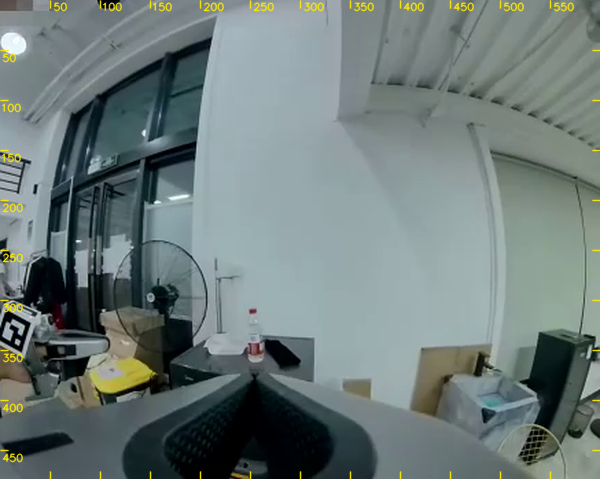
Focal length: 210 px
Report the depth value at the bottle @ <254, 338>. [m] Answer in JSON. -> {"value_m": 0.74}
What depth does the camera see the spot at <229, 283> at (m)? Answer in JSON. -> {"value_m": 1.41}
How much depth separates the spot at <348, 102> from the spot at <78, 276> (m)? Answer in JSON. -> {"value_m": 0.57}
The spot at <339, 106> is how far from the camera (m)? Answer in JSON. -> {"value_m": 1.40}
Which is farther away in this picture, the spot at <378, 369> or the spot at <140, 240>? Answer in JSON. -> {"value": "spot at <140, 240>"}
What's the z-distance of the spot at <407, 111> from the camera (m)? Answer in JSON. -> {"value_m": 1.48}
